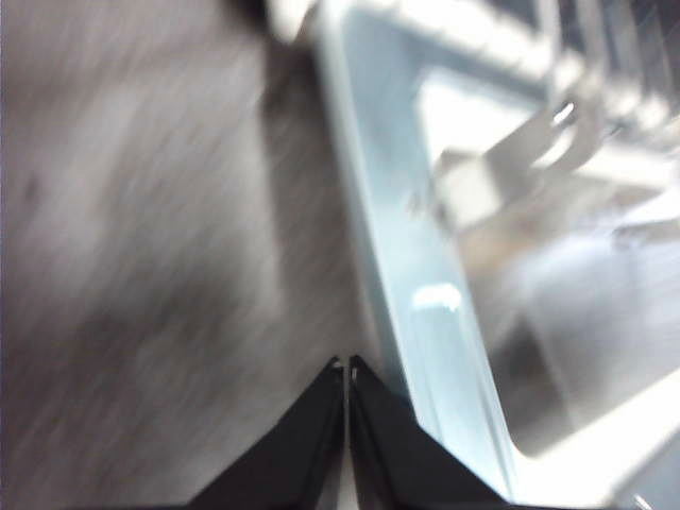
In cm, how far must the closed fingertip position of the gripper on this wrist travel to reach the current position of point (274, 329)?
2.8

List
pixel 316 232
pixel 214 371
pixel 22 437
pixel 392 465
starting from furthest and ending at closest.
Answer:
pixel 316 232, pixel 214 371, pixel 22 437, pixel 392 465

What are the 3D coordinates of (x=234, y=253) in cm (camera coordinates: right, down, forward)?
(-3.4, -0.1, 14.4)

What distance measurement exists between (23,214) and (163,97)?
0.049m

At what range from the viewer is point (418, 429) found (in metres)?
0.083

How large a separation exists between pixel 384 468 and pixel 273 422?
7.7 cm

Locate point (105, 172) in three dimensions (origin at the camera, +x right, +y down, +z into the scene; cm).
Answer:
(-6.2, -2.1, 12.4)

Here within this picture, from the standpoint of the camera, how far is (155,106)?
0.444 ft

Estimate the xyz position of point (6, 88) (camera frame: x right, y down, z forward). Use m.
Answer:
(-0.079, -0.039, 0.112)

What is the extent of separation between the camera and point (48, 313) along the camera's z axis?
110mm

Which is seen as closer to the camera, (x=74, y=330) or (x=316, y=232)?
(x=74, y=330)

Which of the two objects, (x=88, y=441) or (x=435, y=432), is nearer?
(x=88, y=441)

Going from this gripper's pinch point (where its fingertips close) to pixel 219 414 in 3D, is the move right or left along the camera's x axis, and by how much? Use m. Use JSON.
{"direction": "left", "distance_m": 0.035}

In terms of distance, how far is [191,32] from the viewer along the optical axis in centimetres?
14.7

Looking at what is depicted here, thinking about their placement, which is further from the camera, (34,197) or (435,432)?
(435,432)

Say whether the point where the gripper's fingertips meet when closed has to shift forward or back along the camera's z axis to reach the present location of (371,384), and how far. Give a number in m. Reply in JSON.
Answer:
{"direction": "back", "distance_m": 0.033}

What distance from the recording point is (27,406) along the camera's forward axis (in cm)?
10.4

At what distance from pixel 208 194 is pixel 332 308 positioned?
5.5cm

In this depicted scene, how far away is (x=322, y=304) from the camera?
162 mm

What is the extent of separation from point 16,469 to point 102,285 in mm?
43

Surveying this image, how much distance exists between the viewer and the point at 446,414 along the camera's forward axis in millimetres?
154

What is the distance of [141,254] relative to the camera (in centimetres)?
12.6

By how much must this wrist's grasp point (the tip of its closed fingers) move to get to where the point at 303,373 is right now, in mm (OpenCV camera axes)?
(-14, 10, 19)

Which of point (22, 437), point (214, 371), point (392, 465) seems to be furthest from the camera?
point (214, 371)

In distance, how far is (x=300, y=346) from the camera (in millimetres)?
153

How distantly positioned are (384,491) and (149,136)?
109 millimetres
